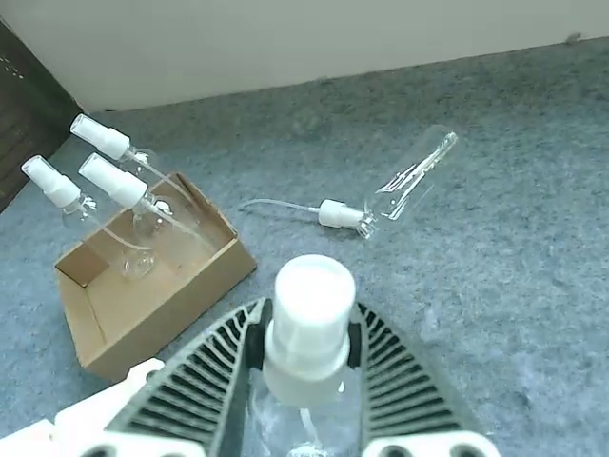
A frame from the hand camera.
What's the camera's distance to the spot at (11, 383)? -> 40.3 centimetres or so.
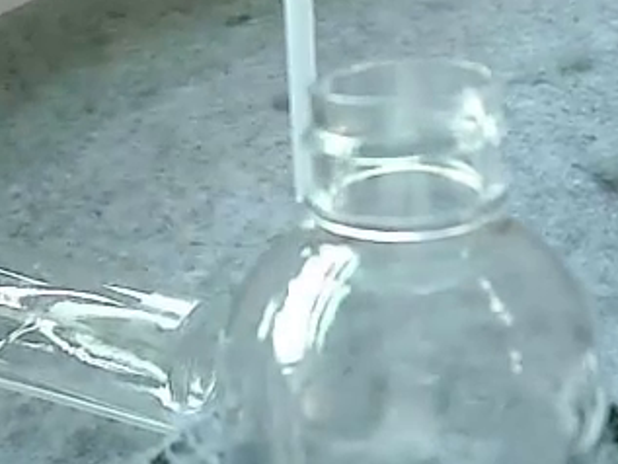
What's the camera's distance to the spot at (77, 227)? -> 35.8 centimetres or so.
